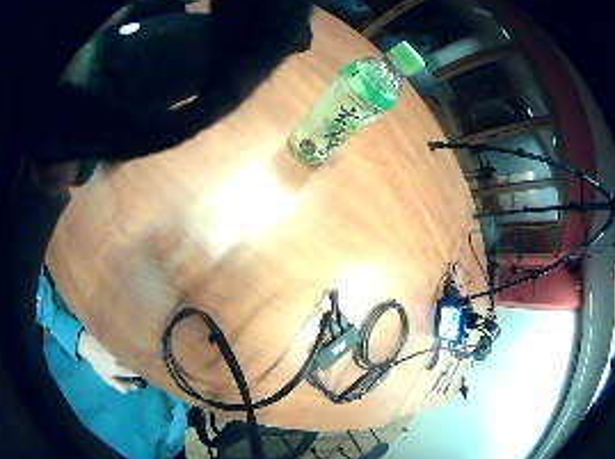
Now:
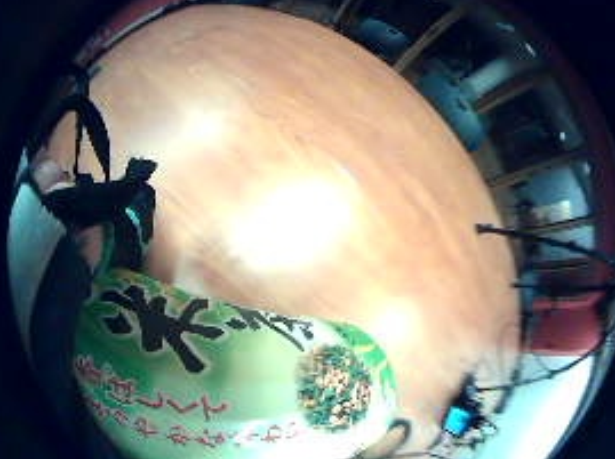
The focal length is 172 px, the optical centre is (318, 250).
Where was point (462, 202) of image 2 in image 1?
[418, 121]
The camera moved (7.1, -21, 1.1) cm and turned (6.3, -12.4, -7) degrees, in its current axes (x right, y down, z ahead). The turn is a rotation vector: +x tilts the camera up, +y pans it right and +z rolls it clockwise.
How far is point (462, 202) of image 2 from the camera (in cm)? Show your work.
In image 1: (418, 121)
Lens distortion: too large to triangulate
Estimated depth ~ 39.4 cm
